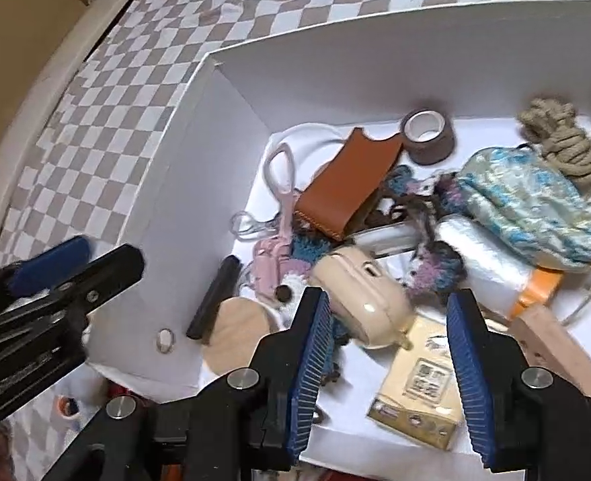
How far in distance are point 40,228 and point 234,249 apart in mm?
359

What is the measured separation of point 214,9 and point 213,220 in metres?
0.401

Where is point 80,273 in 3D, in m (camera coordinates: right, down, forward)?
(-0.099, 0.017, 0.172)

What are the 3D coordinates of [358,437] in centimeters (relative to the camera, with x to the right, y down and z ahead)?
(3.5, 13.0, 24.9)

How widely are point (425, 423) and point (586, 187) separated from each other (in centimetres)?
18.7

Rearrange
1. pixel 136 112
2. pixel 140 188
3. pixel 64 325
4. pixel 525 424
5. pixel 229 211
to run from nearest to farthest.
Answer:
pixel 525 424 < pixel 64 325 < pixel 140 188 < pixel 229 211 < pixel 136 112

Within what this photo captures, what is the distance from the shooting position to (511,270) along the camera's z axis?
210 mm

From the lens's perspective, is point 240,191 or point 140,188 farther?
point 240,191

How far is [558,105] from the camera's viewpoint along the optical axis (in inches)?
9.59

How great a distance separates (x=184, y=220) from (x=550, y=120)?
286mm

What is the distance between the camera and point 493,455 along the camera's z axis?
61 millimetres

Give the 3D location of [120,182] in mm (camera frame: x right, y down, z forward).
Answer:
(-225, -66, 490)

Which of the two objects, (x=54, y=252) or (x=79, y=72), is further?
(x=79, y=72)

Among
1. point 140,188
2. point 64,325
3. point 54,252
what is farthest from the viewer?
point 140,188

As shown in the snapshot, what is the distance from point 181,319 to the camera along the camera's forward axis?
1.062 ft

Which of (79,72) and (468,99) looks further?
(79,72)

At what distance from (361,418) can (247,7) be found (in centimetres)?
53.8

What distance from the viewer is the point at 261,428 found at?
75 millimetres

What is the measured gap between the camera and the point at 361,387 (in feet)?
0.878

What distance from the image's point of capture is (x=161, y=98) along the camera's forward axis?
0.528 meters

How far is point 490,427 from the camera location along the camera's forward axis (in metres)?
0.066

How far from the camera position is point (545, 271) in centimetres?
20.0

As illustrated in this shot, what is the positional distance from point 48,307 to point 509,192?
228 millimetres
